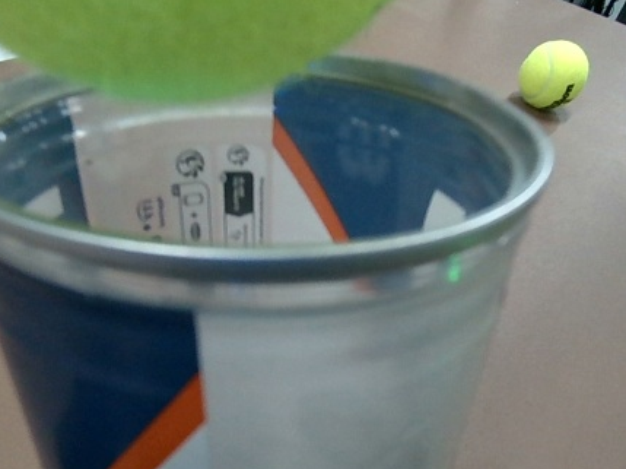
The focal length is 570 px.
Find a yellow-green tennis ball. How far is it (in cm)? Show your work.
Location: (556, 67)
Opposite edges: (520, 74), (588, 74)
Size in pixels = 588 - 520 = 68 px
Real size ~ 6.7 cm
Distance from the camera = focal length * real size / size in pixels = 570 * 6.7 / 68 = 56.2 cm
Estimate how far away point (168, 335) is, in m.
0.075
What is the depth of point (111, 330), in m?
0.076
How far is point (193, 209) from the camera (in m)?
0.146
